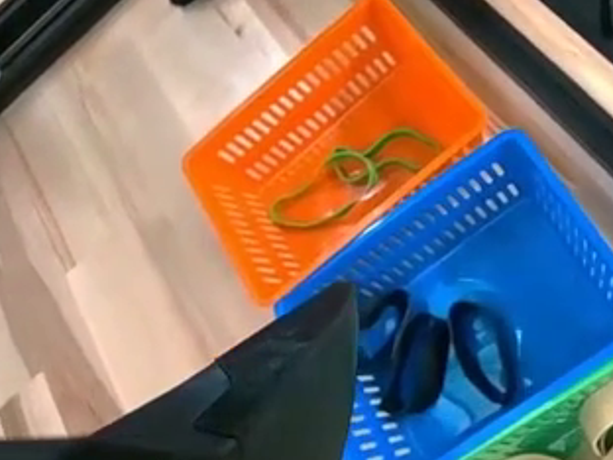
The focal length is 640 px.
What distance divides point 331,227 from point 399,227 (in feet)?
0.261

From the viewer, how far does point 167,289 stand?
449 mm

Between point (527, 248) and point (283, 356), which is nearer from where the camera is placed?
point (283, 356)

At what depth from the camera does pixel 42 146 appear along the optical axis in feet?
1.799

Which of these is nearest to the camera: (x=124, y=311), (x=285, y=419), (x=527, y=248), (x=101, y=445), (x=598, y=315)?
(x=101, y=445)

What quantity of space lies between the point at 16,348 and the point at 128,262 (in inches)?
4.15

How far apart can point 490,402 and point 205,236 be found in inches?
8.61

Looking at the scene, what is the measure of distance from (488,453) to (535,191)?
0.434ft

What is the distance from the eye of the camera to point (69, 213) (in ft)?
1.681

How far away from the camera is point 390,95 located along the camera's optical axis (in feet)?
1.293

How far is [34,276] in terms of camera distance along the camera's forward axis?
0.512 m

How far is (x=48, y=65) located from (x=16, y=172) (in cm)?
9.2

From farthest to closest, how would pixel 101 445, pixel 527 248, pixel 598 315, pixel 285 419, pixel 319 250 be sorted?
pixel 319 250, pixel 527 248, pixel 598 315, pixel 285 419, pixel 101 445

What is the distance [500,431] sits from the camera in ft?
0.863

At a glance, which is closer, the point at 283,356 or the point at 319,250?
the point at 283,356

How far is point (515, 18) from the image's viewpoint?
35.4 cm

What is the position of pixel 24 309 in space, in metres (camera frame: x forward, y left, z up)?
(0.508, 0.196, -0.056)

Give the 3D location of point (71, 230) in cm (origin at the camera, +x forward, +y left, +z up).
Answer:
(50.6, 16.5, 0.0)

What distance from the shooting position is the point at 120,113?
1.692ft

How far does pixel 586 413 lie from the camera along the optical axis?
0.264 meters

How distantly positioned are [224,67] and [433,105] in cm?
17.1

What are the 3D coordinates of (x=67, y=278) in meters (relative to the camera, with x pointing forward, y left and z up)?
(0.496, 0.164, -0.033)

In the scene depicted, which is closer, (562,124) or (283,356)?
(283,356)
